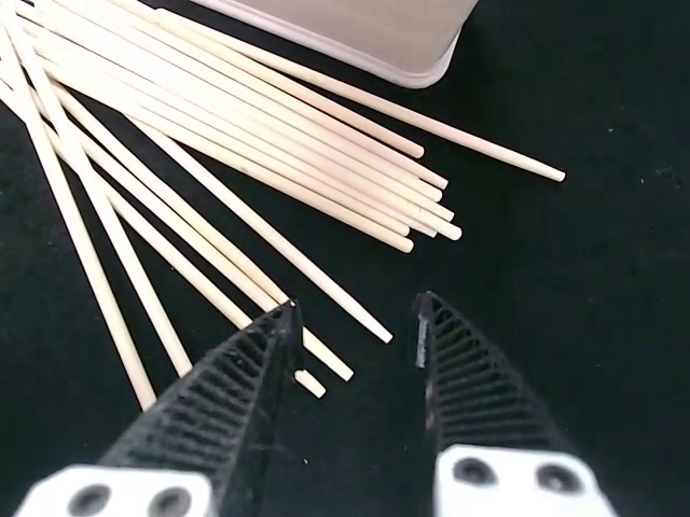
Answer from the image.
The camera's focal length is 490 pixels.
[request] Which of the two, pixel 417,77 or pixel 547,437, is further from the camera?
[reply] Pixel 417,77.
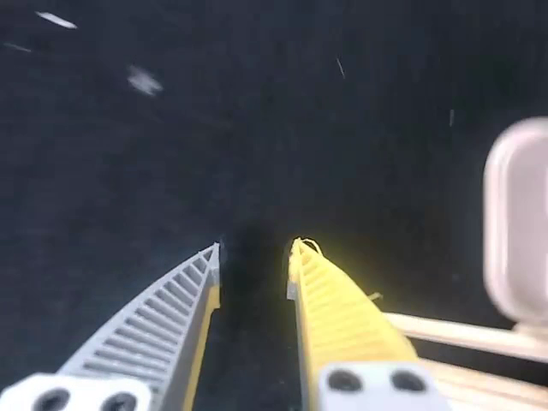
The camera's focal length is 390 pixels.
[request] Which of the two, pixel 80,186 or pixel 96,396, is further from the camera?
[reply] Pixel 80,186.
